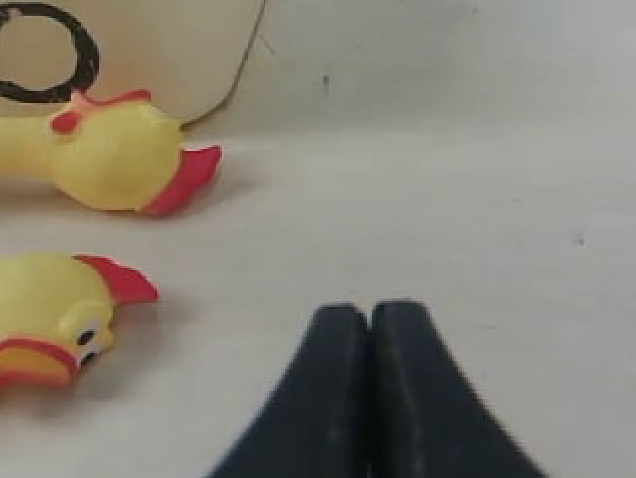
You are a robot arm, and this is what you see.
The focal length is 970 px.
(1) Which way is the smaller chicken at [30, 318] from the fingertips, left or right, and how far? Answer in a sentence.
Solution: Lining my fingers up with the smaller chicken at [30, 318] takes a sideways move of 11.5 centimeters to the left.
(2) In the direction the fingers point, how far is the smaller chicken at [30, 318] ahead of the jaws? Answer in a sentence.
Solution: In the pointing direction, the distance still to close between the jaws and the smaller chicken at [30, 318] is 19.5 centimeters.
